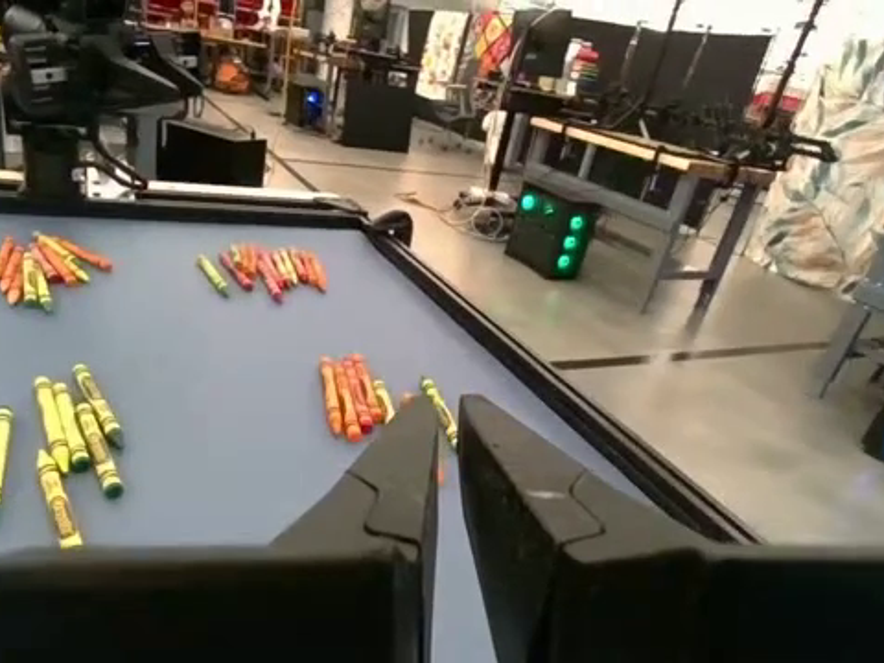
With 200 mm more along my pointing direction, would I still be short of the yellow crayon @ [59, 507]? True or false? false
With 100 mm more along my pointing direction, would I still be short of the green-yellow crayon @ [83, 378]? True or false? true
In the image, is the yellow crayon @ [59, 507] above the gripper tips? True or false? false
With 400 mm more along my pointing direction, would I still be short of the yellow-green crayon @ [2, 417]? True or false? false
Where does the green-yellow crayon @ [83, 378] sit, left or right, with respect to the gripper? left
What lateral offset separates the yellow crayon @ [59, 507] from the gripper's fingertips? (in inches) left 6.4
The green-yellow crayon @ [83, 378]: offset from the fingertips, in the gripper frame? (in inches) left 7.8, down 4.1, forward 9.7
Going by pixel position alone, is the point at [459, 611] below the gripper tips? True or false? true
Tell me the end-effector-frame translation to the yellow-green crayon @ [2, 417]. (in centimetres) left 22.0, down 10.4, forward 19.5
